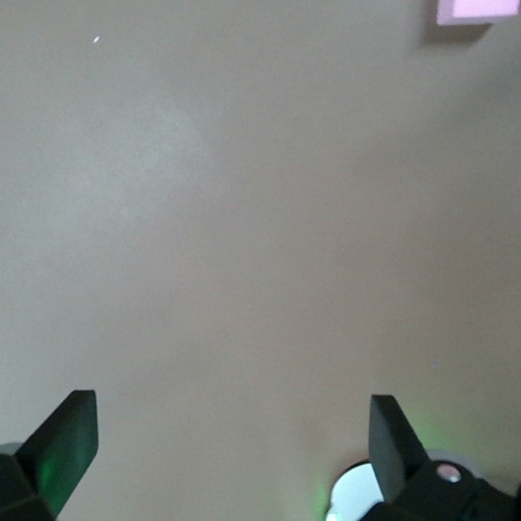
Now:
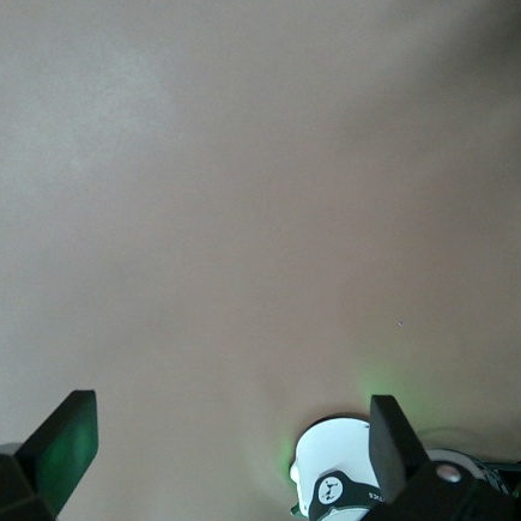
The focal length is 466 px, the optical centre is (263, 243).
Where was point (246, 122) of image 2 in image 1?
[281, 172]
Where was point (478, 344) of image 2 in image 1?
[514, 386]
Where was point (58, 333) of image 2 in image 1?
[101, 372]
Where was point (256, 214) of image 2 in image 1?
[291, 258]
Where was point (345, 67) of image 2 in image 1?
[373, 121]
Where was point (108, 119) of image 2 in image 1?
[155, 171]
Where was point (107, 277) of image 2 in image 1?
[149, 318]
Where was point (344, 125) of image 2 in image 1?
[373, 173]
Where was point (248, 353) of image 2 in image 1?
[283, 394]
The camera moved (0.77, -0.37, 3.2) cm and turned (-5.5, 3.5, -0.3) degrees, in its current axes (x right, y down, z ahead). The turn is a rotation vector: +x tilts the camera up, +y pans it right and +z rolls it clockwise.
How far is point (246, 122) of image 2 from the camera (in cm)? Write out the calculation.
Match in image 1: (281, 172)
Lens distortion: small
With the camera's turn undone = (281, 172) rotated by (5.5, -3.5, 0.3) degrees = (253, 125)
Shift in x = 253 - 246 = 7 px, too small to triangulate
Depth by eye ≈ 54.3 cm
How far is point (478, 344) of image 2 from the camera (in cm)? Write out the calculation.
Match in image 1: (514, 386)
Lens distortion: small
With the camera's turn undone = (514, 386) rotated by (5.5, -3.5, 0.3) degrees = (472, 336)
Shift in y = 336 - 344 = -8 px, too small to triangulate
Depth by eye ≈ 66.2 cm
